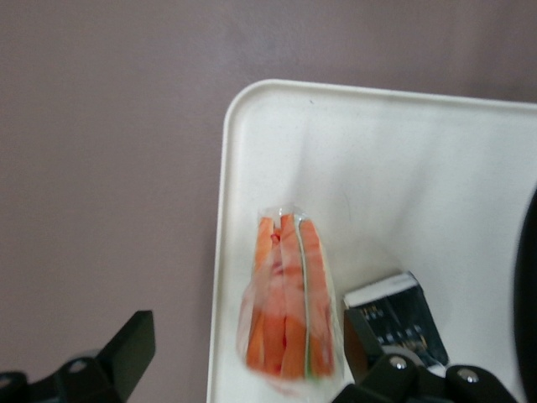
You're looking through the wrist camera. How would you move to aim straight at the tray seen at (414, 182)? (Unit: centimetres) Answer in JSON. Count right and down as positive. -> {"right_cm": 11.1, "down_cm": -5.7}
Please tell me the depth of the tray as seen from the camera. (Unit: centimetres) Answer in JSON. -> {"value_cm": 23.1}
